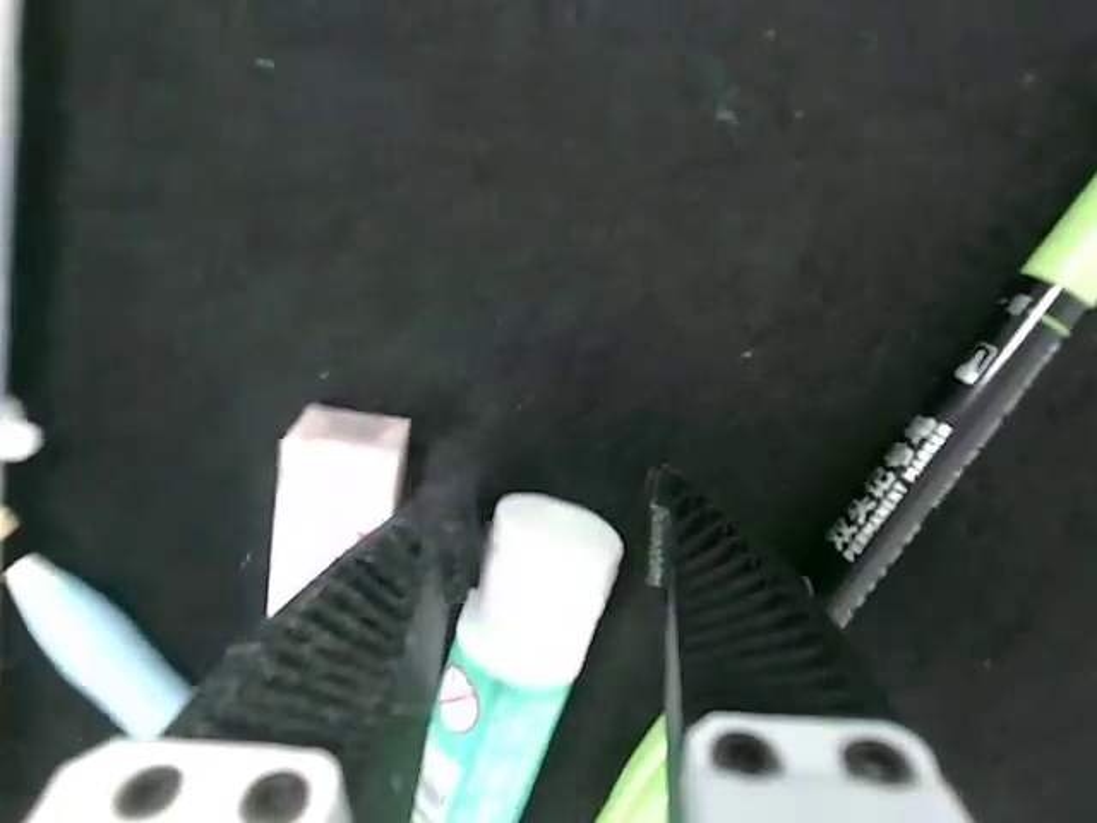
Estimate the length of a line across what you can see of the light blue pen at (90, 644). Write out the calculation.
Real span ≈ 1.6 cm
Edges: (59, 675), (123, 612)
Span in pixels = √((123 − 59)² + (675 − 612)²) = 90 px
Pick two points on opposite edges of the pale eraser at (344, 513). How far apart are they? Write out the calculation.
Real span ≈ 1.7 cm
Edges: (275, 507), (386, 518)
Span in pixels = √((386 − 275)² + (518 − 507)²) = 112 px
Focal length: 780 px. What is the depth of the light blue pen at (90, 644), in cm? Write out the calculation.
Depth = focal length × real span / span in pixels = 780 × 1.6 / 90 = 13.9 cm
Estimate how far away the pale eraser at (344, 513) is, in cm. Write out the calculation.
Depth = focal length × real span / span in pixels = 780 × 1.7 / 112 = 11.8 cm
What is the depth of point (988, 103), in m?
0.109
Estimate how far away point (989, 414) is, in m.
0.115
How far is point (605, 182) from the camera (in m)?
0.113
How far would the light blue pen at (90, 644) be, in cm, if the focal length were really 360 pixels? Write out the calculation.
Depth = focal length × real span / span in pixels = 360 × 1.6 / 90 = 6.4 cm
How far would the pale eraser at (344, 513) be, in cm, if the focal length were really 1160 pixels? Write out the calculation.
Depth = focal length × real span / span in pixels = 1160 × 1.7 / 112 = 17.6 cm
